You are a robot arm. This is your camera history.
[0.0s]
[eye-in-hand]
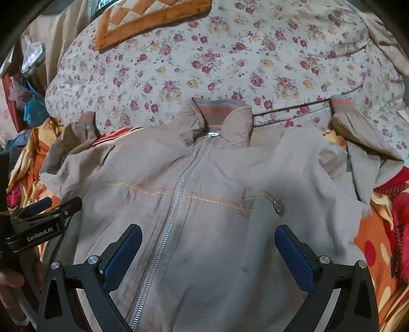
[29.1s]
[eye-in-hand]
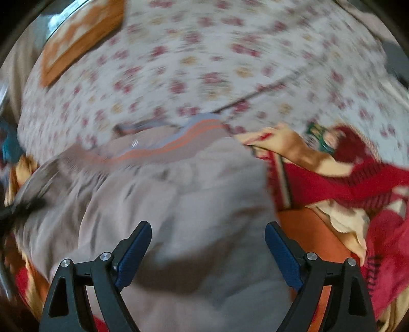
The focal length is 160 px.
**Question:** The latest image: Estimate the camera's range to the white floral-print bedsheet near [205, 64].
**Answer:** 8.9 in.

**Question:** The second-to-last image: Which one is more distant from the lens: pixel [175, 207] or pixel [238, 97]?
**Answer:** Pixel [238, 97].

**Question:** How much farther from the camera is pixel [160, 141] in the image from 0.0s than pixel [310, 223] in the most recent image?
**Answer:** 4.9 in.

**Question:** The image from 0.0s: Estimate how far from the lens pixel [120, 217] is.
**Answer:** 6.4 in.

